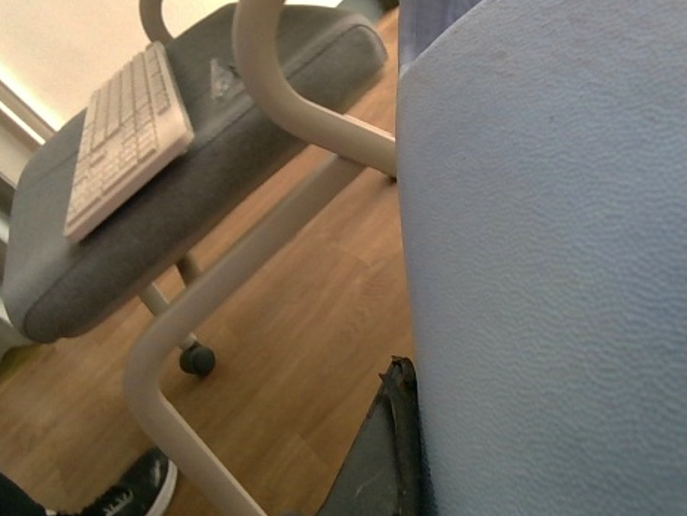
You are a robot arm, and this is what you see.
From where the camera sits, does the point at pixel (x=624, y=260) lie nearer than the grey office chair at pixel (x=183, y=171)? yes
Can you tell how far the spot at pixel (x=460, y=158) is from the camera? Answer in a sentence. The range from the camera to the spot at pixel (x=460, y=158) is 7.2 cm.
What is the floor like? The floor is brown with a wood-grain look.
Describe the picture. A tilted view shows a light keyboard resting on a grey chair seat, with a large pale blue textured surface close up on the right and a dark shoe at the lower left.
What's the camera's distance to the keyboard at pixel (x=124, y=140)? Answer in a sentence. The keyboard at pixel (x=124, y=140) lies at roughly 56.2 cm from the camera.
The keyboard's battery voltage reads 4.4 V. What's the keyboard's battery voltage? 4.4 V
